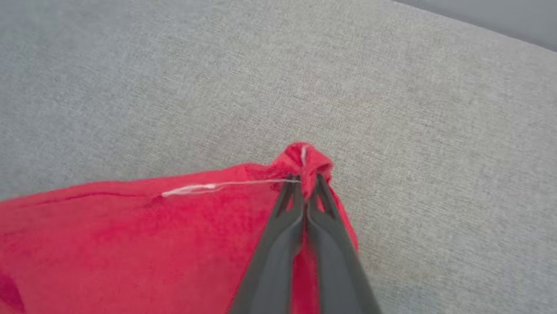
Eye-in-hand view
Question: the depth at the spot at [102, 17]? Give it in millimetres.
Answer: 220 mm

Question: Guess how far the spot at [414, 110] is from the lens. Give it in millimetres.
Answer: 167 mm

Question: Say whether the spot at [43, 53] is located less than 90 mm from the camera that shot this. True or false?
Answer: False

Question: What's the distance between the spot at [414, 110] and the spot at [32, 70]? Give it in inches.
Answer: 11.8 in

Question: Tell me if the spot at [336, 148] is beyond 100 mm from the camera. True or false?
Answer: True

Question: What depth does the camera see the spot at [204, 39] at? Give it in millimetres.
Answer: 201 mm

